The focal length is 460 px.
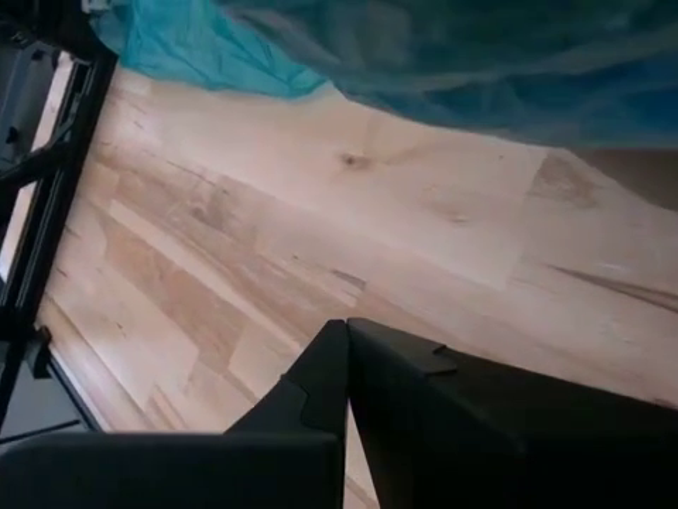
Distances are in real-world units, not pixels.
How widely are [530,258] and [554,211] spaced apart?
0.024m

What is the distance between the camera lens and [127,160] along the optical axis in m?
0.468

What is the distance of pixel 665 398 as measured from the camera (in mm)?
190

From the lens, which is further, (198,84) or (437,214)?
(198,84)

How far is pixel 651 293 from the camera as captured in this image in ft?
0.650

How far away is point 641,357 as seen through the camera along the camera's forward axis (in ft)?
0.644

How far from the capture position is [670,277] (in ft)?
0.642

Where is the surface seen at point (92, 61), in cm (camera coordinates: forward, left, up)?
(51.1, 29.1, 22.7)

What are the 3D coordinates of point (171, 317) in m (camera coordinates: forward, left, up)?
(0.383, 0.145, -0.054)

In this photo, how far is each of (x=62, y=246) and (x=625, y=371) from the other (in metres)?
0.568

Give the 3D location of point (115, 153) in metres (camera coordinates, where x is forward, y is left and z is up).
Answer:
(0.486, 0.249, 0.112)

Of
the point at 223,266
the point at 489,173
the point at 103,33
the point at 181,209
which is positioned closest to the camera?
the point at 489,173

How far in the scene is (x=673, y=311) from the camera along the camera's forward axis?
0.634ft

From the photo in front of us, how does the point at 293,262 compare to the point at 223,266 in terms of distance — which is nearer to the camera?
the point at 293,262

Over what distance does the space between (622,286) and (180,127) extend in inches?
14.57

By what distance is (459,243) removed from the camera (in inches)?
9.75

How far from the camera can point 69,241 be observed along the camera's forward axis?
20.54 inches

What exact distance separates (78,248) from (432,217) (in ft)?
1.417

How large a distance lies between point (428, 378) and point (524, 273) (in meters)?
0.180

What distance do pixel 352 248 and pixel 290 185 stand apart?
0.241ft

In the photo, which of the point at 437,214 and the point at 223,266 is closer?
the point at 437,214

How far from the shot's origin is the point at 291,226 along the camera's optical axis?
319 mm

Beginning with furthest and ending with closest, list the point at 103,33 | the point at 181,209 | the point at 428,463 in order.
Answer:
1. the point at 103,33
2. the point at 181,209
3. the point at 428,463
